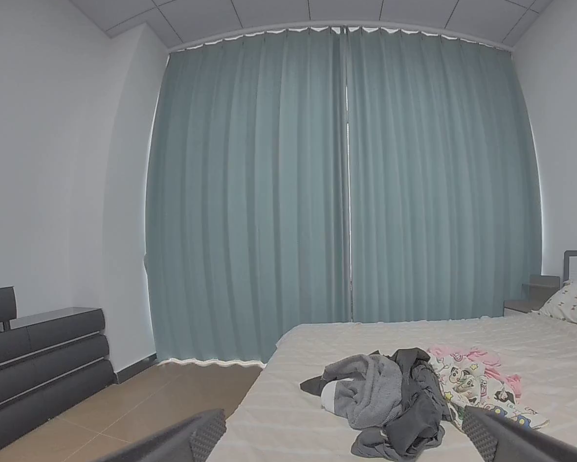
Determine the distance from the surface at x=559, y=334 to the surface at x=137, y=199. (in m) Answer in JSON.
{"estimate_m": 2.94}

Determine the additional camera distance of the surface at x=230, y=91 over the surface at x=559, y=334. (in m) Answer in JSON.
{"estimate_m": 1.41}

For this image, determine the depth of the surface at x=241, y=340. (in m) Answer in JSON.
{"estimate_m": 1.81}

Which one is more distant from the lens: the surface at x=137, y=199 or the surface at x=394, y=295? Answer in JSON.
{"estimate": "surface at x=137, y=199"}

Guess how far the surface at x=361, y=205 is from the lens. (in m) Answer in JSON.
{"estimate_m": 1.76}

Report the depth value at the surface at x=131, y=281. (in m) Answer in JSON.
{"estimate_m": 1.89}

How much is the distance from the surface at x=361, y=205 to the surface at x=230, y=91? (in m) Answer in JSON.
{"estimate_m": 1.46}

